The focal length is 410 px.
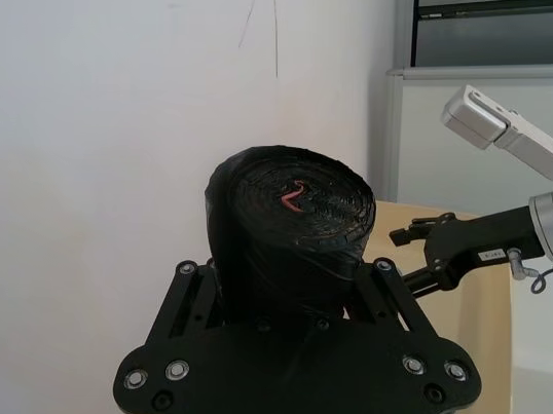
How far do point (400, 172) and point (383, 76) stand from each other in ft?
0.88

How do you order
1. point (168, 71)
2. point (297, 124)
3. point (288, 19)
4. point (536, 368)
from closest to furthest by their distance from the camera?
point (168, 71), point (288, 19), point (297, 124), point (536, 368)

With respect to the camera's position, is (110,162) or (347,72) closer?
(110,162)

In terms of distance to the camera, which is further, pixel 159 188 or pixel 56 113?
pixel 159 188

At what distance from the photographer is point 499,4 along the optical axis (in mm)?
1055

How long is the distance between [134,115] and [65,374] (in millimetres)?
167

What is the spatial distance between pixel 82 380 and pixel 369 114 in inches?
30.80

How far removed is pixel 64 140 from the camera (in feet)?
0.73

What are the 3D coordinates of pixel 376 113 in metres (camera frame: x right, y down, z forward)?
(0.238, -0.222, 0.957)

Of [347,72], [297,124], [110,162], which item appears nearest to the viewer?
[110,162]

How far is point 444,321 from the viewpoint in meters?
0.51

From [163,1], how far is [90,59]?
0.08m

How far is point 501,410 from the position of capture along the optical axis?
0.34 m

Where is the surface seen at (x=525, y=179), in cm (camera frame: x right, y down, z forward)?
(49.9, -5.6, 80.9)

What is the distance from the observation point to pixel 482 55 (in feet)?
3.64

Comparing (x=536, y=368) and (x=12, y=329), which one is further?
(x=536, y=368)

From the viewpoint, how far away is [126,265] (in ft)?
0.93

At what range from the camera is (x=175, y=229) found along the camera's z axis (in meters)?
0.33

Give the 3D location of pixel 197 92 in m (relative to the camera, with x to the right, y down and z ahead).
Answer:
(-0.064, -0.094, 0.328)

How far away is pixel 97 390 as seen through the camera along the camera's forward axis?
0.27m

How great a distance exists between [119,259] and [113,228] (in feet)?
0.08

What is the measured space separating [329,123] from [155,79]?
15.86 inches

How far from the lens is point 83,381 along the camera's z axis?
255 mm
